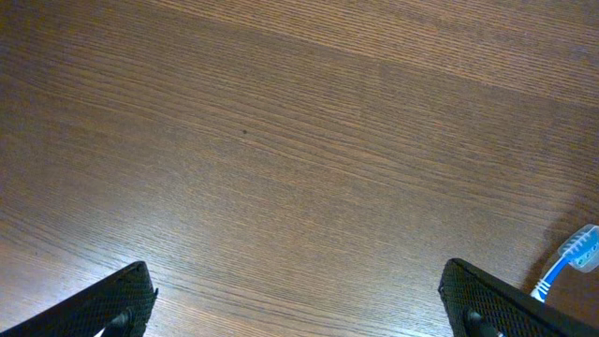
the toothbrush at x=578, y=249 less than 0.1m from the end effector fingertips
no

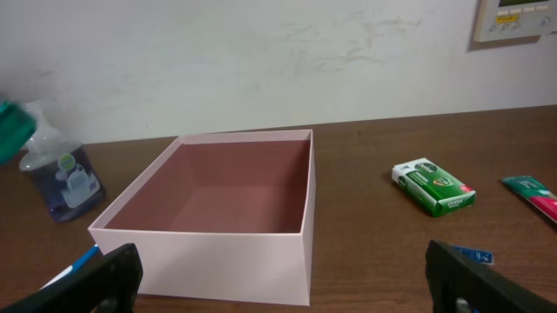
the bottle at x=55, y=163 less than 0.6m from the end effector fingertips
yes

